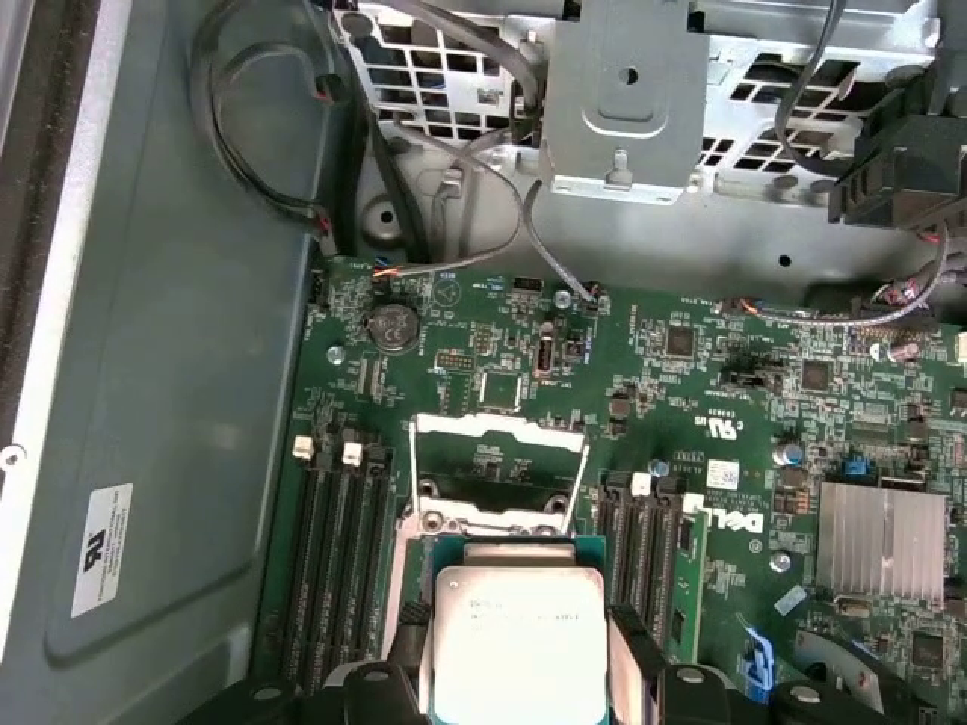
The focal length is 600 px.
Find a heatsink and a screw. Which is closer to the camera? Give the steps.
Heatsink: at (881, 535), depth: about 23.2 cm
Screw: at (337, 354), depth: about 25.8 cm
Comparison: 23.2 < 25.8
Answer: heatsink
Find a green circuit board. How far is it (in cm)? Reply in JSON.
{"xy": [692, 384], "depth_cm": 25.3}
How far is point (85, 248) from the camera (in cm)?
12.9
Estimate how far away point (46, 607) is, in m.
0.129
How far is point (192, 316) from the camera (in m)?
0.176
